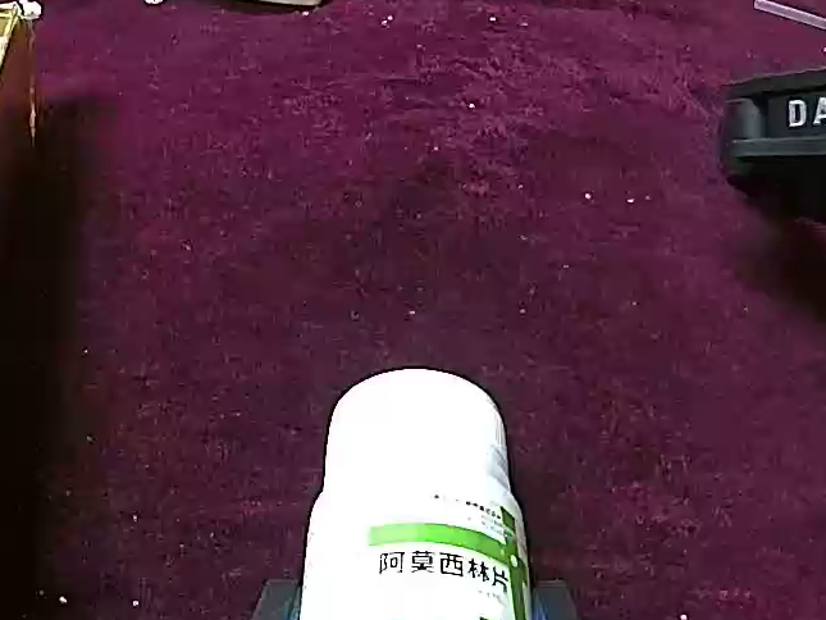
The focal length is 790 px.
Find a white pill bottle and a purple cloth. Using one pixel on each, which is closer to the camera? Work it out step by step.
White pill bottle: at (415, 609), depth ~ 9.8 cm
Purple cloth: at (777, 459), depth ~ 15.8 cm
Depths: 9.8 < 15.8
Answer: white pill bottle
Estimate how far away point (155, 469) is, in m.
0.146
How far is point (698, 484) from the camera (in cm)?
15.3
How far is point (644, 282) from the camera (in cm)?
19.1
